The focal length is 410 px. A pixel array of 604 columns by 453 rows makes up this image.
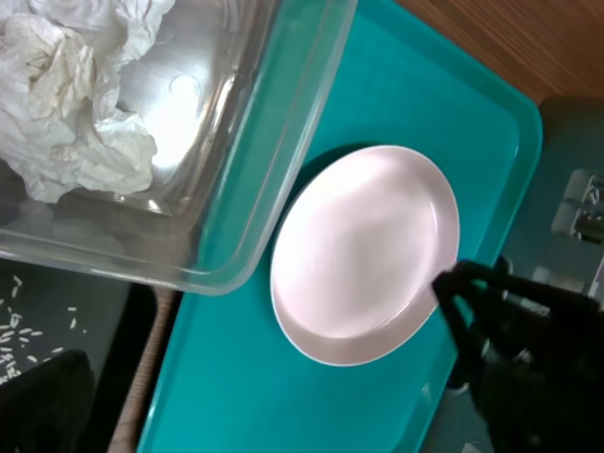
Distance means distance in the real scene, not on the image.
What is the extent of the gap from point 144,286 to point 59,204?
0.079m

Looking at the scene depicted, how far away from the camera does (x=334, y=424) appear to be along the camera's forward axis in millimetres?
390

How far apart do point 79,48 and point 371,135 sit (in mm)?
216

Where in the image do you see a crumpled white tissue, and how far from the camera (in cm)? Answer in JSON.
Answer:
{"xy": [62, 87], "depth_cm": 17.9}

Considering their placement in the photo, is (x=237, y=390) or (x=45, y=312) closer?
(x=45, y=312)

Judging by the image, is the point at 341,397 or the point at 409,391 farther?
the point at 409,391

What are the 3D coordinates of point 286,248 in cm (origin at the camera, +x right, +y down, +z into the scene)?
(-1.2, 1.7, 31.2)

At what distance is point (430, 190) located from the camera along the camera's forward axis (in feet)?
1.205

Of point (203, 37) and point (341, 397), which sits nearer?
point (203, 37)

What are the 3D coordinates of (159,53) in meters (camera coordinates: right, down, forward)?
(-0.085, -0.103, 0.241)

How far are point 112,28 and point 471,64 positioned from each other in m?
0.283

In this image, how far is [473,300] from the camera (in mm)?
234

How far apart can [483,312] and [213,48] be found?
224 millimetres

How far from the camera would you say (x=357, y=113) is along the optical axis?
0.318 metres

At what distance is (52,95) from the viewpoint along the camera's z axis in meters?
0.175

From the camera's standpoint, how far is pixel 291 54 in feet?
0.772

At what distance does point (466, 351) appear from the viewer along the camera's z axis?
0.235 meters

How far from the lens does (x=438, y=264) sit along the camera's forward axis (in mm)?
394
